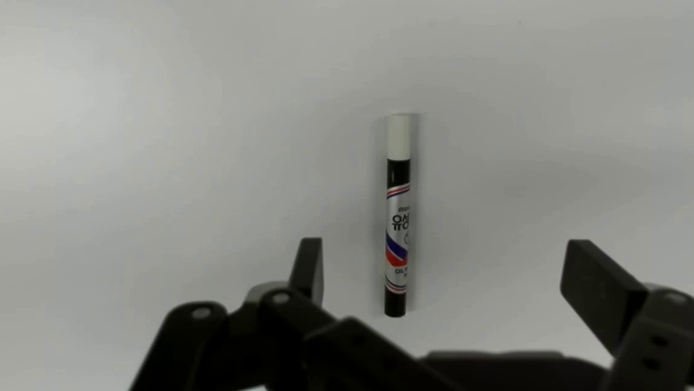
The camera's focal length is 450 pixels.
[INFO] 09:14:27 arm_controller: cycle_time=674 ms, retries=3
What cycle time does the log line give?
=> The log line gives a cycle time of 674 ms.
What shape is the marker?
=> A long, thin cylinder
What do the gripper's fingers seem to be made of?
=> They seem to be made of black plastic, or something similar.
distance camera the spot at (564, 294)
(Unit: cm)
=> Approximately 15.7 centimeters.
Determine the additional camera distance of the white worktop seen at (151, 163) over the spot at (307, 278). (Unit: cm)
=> Approximately 18.5 centimeters.
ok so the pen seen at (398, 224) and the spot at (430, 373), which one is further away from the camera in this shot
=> That's the pen seen at (398, 224).
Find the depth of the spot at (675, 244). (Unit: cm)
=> Estimated at 30.5 centimeters.
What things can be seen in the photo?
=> A marker lies on a plain whitish surface, with parts of a black gripper along the bottom edge.
